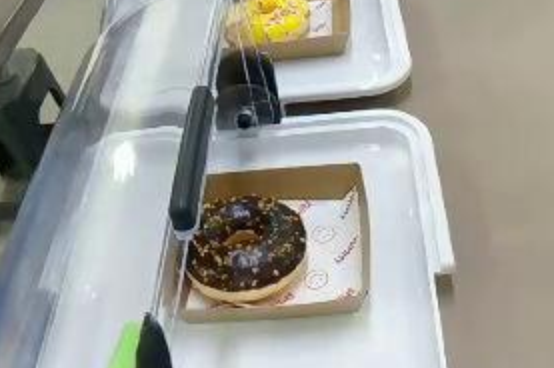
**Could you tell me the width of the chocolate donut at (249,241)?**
82 mm.

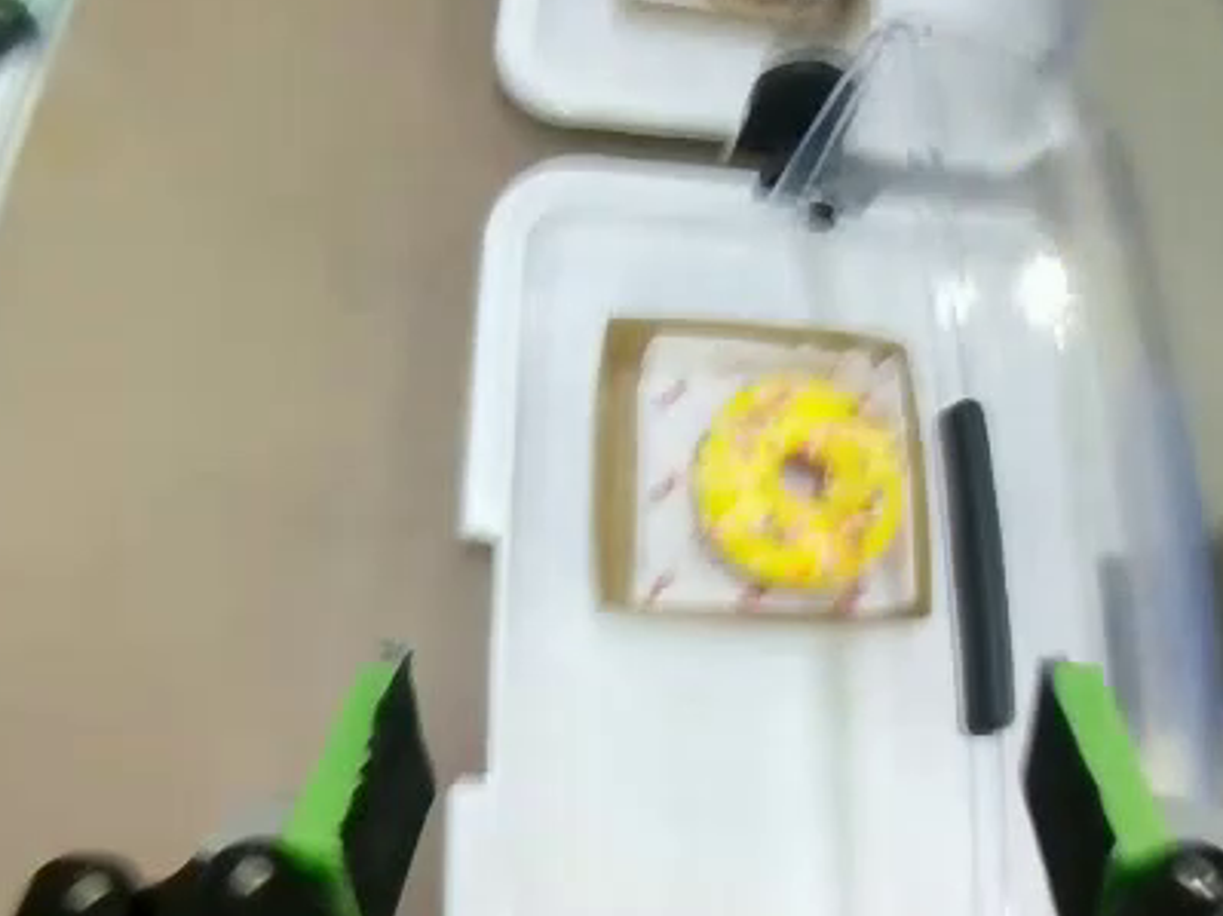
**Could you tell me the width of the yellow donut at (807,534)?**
90 mm.

